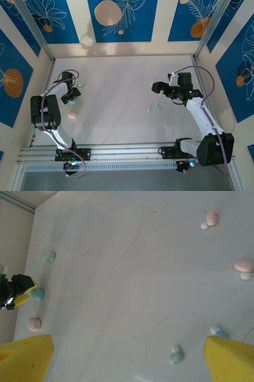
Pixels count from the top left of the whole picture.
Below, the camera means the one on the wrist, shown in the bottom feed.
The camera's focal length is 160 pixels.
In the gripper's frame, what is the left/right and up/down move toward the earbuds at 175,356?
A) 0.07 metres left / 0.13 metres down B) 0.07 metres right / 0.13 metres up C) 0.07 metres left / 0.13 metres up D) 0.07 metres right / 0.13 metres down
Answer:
D
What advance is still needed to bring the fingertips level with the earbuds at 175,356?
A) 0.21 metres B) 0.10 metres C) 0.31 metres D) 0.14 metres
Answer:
B
